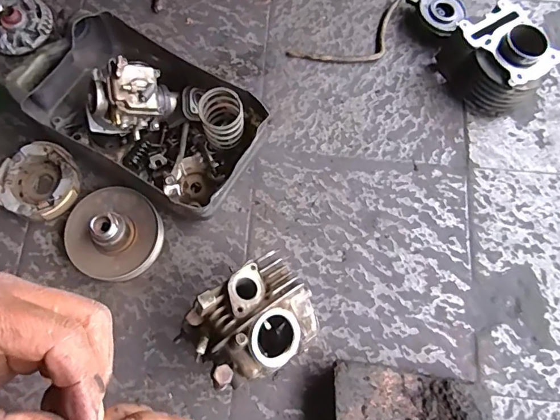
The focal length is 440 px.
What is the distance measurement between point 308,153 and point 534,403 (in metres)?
0.425

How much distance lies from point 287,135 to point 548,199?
1.231ft

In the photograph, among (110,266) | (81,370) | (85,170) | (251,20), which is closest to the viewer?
(81,370)

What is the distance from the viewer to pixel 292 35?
0.675 m

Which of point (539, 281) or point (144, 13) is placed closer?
point (539, 281)

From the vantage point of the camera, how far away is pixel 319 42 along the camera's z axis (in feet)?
2.211

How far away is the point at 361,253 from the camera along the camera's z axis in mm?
590

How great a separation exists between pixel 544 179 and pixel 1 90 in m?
0.789

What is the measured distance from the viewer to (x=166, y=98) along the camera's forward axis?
1.890 ft

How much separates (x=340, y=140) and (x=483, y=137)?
8.16 inches

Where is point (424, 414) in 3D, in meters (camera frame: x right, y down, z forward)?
(0.167, 0.236, 0.514)

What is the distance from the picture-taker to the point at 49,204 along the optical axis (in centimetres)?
56.5

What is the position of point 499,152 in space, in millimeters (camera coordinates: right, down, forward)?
(314, -82, 638)

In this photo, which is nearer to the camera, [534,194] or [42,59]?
[42,59]

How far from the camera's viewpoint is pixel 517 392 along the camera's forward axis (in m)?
0.554

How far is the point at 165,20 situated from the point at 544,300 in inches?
26.68

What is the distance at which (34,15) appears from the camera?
64.6 centimetres

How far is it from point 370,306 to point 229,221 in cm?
21.8

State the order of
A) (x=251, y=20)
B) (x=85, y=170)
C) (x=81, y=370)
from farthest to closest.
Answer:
(x=251, y=20) → (x=85, y=170) → (x=81, y=370)

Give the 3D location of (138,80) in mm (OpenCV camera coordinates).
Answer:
(-170, -155, 511)

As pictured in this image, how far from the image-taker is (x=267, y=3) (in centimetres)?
69.1

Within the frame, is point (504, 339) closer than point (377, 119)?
Yes

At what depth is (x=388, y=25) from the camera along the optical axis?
684mm
